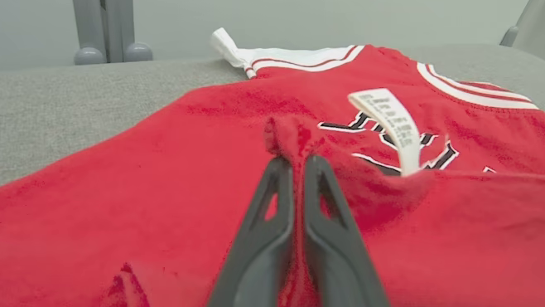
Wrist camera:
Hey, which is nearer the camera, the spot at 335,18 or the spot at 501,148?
the spot at 501,148
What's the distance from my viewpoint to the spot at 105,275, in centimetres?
16.7cm
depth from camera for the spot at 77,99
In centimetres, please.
27.7cm
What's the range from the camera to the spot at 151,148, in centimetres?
22.7cm
